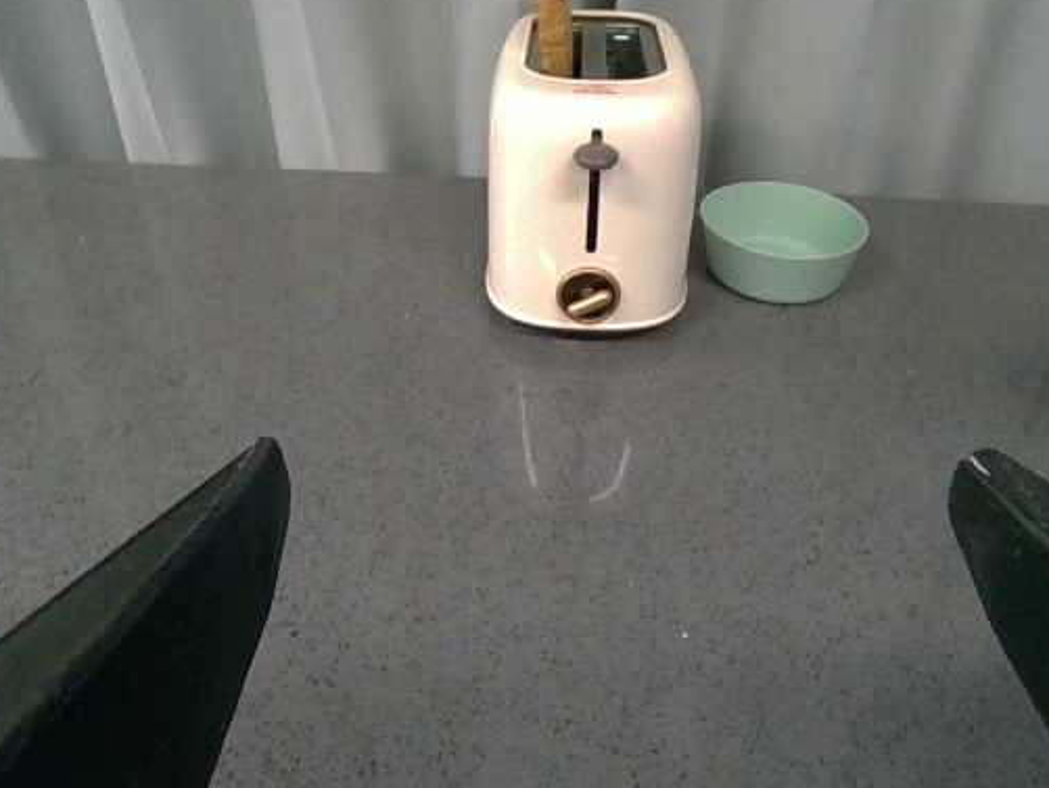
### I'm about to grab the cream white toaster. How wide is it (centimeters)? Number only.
12.3

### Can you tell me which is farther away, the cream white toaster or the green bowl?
green bowl

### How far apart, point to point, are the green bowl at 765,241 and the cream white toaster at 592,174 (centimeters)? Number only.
25.2

